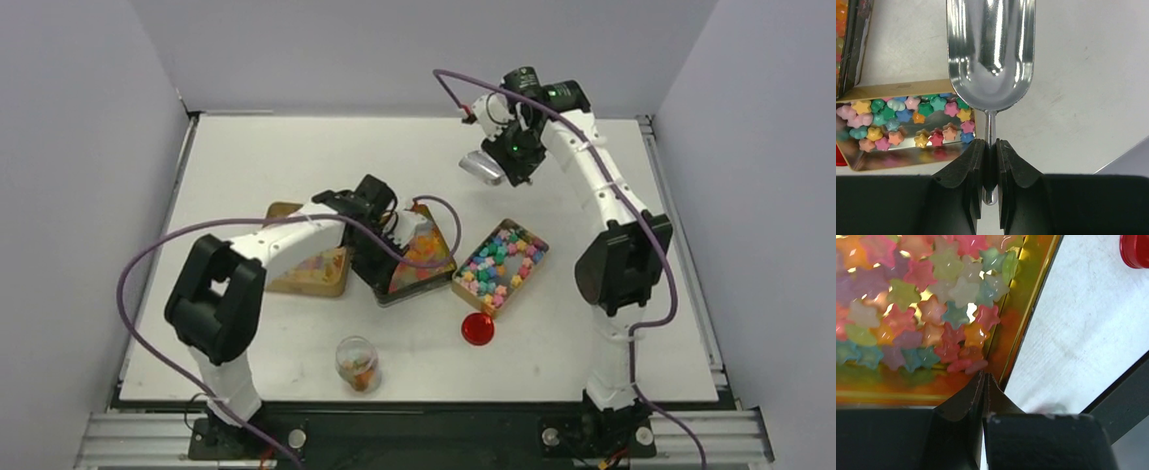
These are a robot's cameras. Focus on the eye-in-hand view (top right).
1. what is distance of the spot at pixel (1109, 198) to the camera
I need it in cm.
3.1 centimeters
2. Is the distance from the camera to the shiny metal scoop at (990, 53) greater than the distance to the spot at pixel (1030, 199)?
yes
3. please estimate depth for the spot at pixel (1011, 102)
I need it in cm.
13.3 centimeters
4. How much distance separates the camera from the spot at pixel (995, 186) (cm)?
12.0 centimeters
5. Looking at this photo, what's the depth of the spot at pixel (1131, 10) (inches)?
10.9 inches
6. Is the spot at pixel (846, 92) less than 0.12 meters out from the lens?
no
